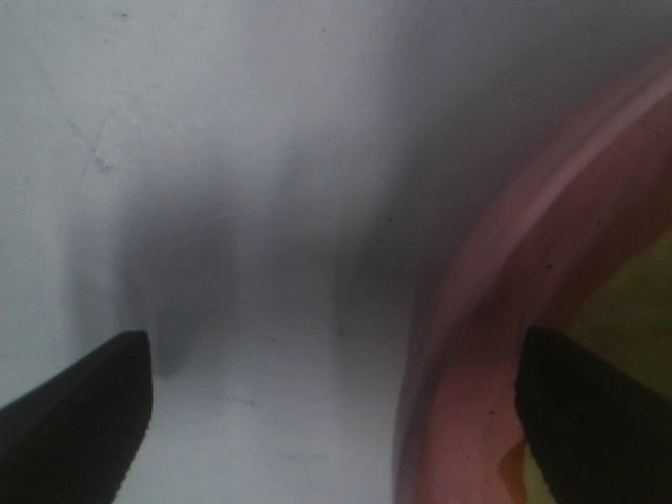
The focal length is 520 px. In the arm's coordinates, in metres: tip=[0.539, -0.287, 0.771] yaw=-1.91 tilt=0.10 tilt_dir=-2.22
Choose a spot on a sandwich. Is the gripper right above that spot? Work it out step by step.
Sandwich: pixel (635, 316)
Going straight down, the gripper lands at: (330, 334)
Error right in the image ≈ 0.067 m
Error up in the image ≈ 0.012 m
Image right, in the arm's axes = (cos(yaw), sin(yaw)) = (cos(-1.91), sin(-1.91)) = (-0.333, -0.943)
Image up, in the arm's axes = (-sin(yaw), cos(yaw)) = (0.943, -0.333)
Move = error right * image right + error up * image up = 0.067 * (-0.333, -0.943) + 0.012 * (0.943, -0.333) = (-0.011, -0.067) m
Goal = tip + move = (0.539, -0.287) + (-0.011, -0.067) = (0.528, -0.354) m
Distance to move = sqrt((-0.011)^2 + (-0.067)^2) = 0.068 m
Lined up (within 0.02 m)? 0.068 >= 0.02, so no
